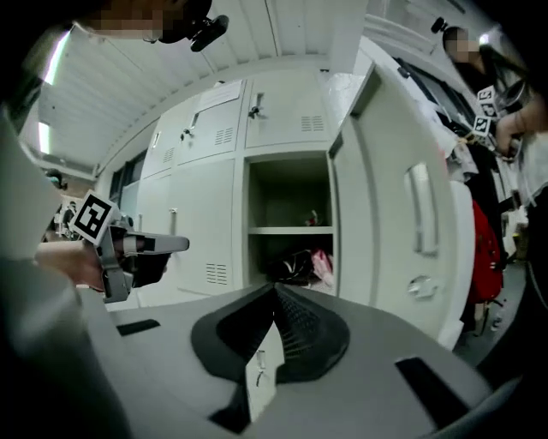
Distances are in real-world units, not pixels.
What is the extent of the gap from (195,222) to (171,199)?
15.3cm

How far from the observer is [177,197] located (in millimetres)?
387

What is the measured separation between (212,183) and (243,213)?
0.14 metres

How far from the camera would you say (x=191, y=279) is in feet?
1.16

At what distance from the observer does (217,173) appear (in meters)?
0.37

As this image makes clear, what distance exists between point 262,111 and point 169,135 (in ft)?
1.52

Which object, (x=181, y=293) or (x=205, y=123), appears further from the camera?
(x=205, y=123)

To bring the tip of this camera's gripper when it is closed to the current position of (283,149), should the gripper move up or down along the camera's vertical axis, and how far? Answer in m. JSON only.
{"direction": "up", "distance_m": 0.255}

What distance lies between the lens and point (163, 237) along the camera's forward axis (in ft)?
0.56

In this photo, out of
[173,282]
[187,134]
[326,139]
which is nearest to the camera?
[326,139]

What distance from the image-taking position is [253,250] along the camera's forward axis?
1.358 ft

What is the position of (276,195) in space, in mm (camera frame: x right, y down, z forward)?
(9, -126, 624)

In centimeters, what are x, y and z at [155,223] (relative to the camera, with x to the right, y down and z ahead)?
(-47.0, 1.0, 40.4)

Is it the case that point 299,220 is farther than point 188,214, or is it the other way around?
point 299,220

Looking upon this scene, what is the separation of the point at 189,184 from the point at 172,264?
281 millimetres

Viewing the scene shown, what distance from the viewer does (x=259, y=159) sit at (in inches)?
14.53

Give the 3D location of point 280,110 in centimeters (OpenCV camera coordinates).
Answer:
(1.7, -36.9, 35.6)

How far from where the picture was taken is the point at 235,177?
0.36 meters

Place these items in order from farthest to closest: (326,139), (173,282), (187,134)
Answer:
(187,134)
(173,282)
(326,139)

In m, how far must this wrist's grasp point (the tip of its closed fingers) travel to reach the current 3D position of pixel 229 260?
0.27

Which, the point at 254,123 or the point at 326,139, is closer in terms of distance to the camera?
the point at 326,139

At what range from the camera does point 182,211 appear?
1.239 feet

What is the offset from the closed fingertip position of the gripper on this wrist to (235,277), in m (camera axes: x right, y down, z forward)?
(-0.100, 0.101, 0.224)

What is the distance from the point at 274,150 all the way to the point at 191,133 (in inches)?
14.69

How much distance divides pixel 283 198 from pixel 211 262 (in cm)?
42.4

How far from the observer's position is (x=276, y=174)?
1.621 feet

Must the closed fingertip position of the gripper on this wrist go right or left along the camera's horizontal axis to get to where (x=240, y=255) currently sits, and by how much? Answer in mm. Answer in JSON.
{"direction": "left", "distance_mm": 86}
